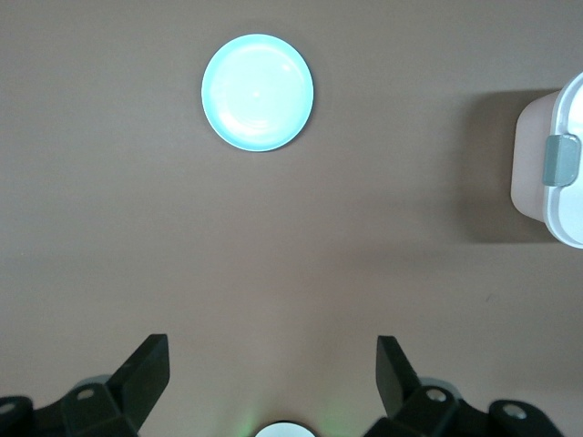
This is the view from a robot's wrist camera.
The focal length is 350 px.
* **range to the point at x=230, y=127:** 60.2 cm
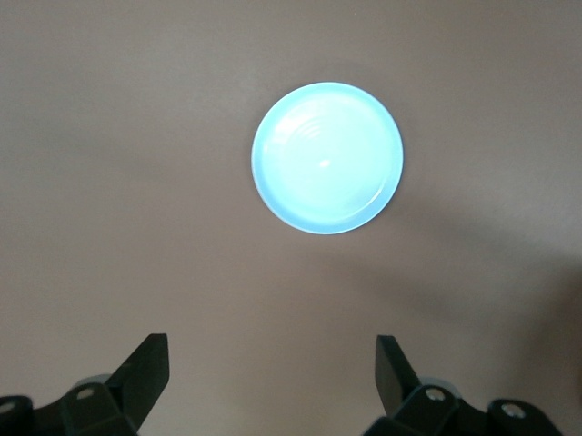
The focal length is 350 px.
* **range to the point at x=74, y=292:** 53.9 cm
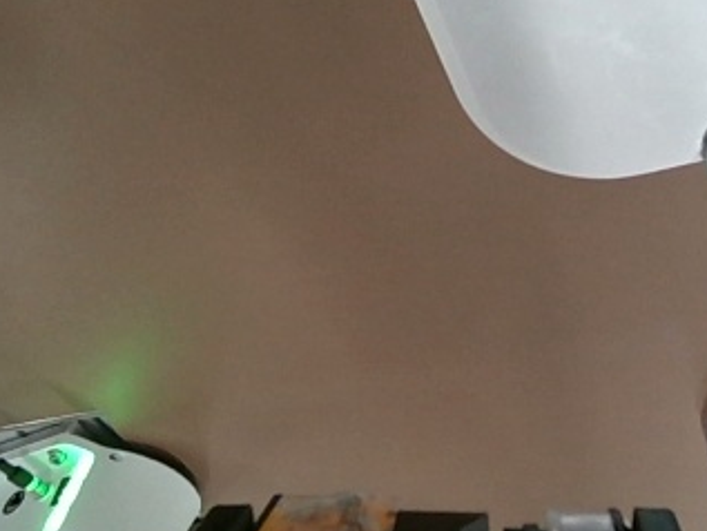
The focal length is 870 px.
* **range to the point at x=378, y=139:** 52.8 cm
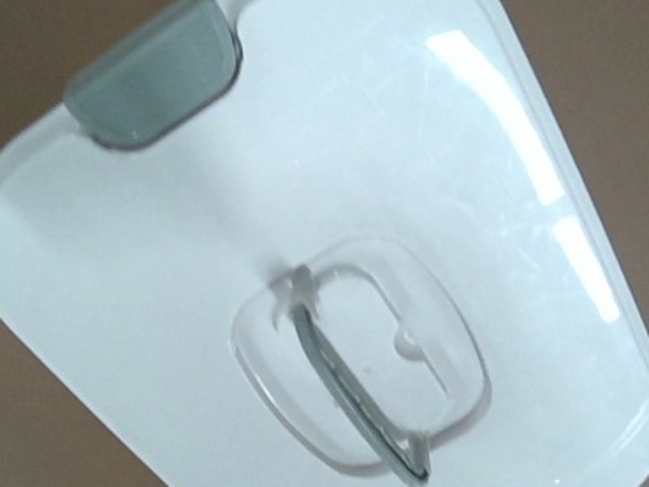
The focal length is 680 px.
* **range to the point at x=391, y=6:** 24.4 cm
